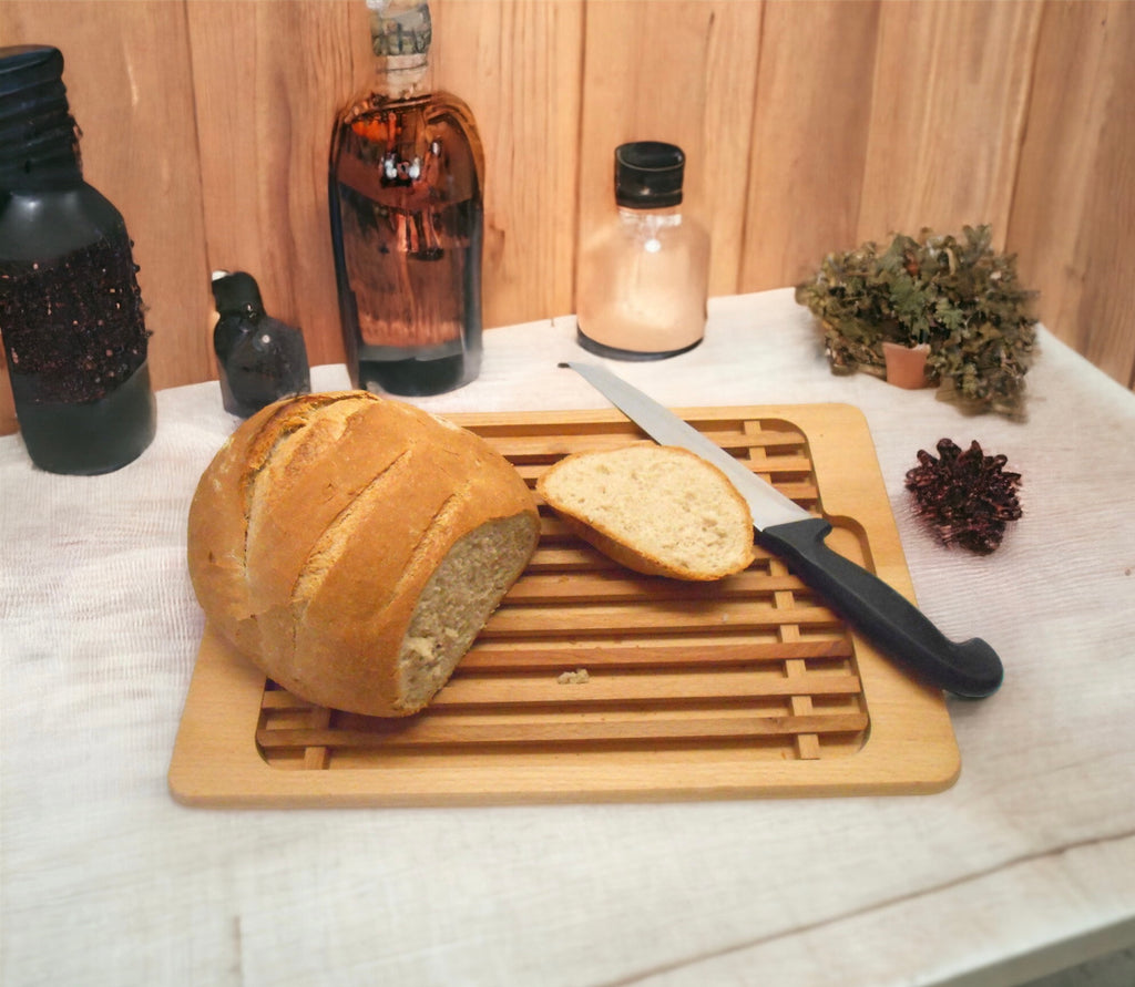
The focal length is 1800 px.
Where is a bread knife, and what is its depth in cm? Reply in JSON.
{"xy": [818, 559], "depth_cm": 91.9}
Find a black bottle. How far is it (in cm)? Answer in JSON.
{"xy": [254, 348], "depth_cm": 105.1}
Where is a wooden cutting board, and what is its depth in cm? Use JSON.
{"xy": [617, 666], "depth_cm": 89.4}
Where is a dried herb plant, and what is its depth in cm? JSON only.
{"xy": [932, 315], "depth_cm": 112.9}
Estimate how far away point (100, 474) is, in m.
1.046
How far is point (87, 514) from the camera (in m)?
1.012
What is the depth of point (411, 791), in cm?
82.7
